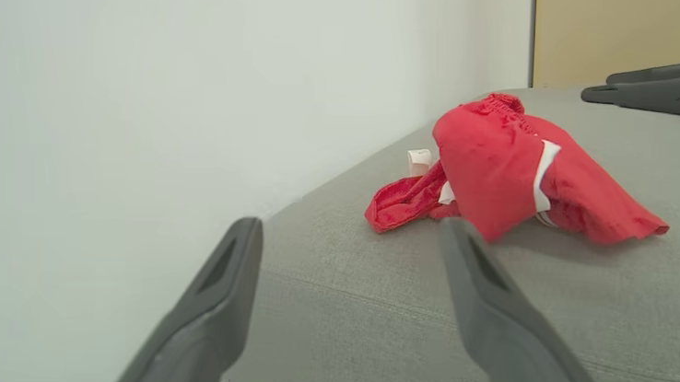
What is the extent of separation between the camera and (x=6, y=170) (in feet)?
1.265

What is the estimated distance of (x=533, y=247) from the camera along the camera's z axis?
1.317 ft

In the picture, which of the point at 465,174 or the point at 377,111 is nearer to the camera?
the point at 465,174

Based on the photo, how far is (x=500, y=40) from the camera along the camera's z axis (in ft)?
4.470

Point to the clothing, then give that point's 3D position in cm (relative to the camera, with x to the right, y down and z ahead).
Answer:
(508, 171), at (12.9, -1.4, 33.4)

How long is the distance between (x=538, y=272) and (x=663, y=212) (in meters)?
0.185

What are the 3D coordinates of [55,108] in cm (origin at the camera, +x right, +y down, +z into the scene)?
(-25.6, -7.5, 40.5)

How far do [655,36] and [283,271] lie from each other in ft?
5.409

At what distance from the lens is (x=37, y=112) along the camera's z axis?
1.293 feet

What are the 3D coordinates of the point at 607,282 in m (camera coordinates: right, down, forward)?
(0.217, 0.074, 0.351)

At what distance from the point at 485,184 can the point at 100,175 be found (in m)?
0.368

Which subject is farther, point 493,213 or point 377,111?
point 377,111

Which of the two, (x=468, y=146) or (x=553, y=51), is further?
(x=553, y=51)

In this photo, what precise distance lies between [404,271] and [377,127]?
18.84 inches

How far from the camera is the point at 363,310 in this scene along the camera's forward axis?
41.3 centimetres

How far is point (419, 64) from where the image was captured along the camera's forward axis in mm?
951

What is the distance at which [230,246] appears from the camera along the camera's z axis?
0.089 m

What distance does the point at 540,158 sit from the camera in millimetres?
330
